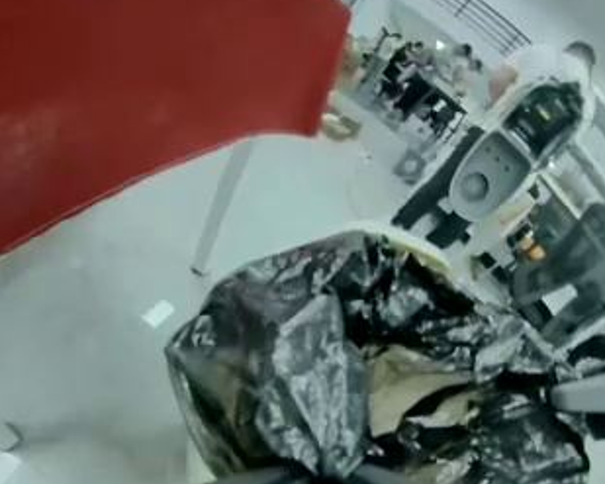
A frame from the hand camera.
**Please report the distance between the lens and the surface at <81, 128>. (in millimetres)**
233

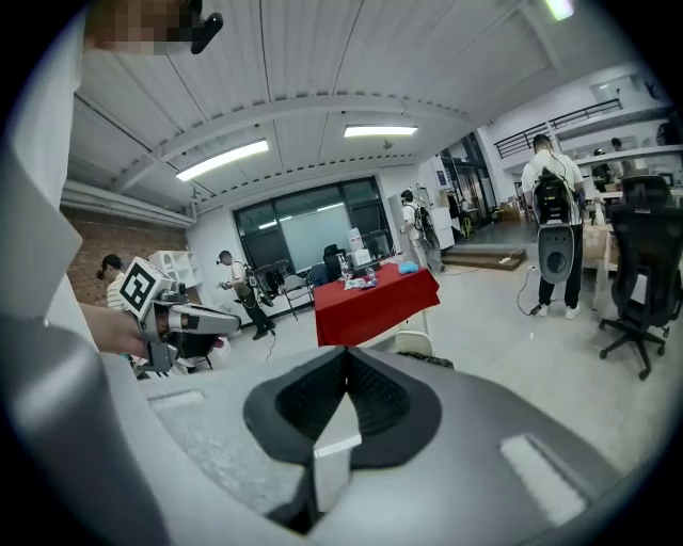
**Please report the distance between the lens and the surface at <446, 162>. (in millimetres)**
4173

